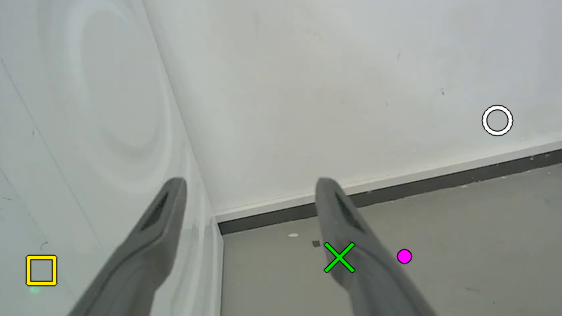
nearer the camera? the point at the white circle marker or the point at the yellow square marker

The point at the yellow square marker

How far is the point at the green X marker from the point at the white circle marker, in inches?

34.3 inches

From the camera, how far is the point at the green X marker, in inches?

3.5 inches

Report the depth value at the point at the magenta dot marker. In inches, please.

27.2 inches

